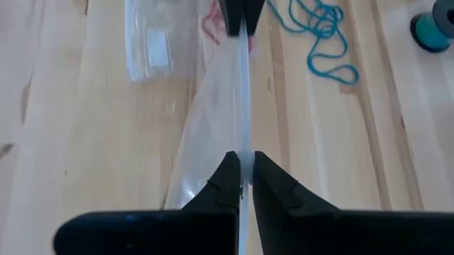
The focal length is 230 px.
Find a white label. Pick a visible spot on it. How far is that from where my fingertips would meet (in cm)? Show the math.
Where the fingertips would meet: pixel (248, 165), depth: about 10.9 cm
White label: pixel (157, 36), depth: about 26.6 cm
Forward = object depth - fingertip depth = 26.6 - 10.9 = 15.7 cm
Right of the fingertips: about -9.1 cm
Down from the fingertips: about -12.3 cm
Straight-line distance = sqrt(forward^2 + right^2 + down^2) = sqrt(15.7^2 + (-9.1)^2 + (-12.3)^2) = 21.9 cm
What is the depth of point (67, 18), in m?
0.257
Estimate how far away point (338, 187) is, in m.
0.263
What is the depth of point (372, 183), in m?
0.272
